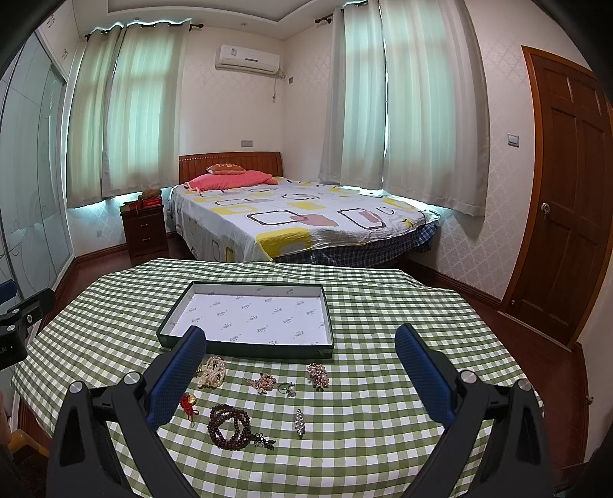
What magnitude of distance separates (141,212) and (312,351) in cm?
225.8

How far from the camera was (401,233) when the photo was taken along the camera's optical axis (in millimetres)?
1293

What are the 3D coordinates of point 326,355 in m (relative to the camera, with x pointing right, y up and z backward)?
(0.050, -0.161, -0.388)

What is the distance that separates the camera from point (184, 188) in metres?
2.195

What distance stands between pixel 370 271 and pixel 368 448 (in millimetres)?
595

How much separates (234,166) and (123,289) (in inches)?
83.39

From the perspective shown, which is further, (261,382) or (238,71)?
(238,71)

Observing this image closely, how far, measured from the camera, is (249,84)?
236.5 centimetres

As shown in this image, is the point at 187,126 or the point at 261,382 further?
the point at 187,126

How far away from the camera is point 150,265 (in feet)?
2.365

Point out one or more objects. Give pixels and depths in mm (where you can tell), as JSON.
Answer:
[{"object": "brown bead bracelet", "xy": [229, 426]}, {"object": "red knot charm", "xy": [189, 404], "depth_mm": 277}, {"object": "crystal clip", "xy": [300, 422], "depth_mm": 271}, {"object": "wooden door", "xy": [567, 199]}, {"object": "pearl strand", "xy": [213, 371]}, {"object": "ring", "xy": [287, 389]}]

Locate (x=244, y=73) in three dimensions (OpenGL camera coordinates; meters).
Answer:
(-0.710, 2.480, -2.259)

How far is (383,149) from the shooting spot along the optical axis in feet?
5.838

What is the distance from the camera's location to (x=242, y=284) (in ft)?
1.864

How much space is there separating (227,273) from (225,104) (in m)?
2.691

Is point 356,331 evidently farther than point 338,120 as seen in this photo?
No

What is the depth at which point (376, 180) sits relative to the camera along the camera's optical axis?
1.896m

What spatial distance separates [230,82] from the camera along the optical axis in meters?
2.222
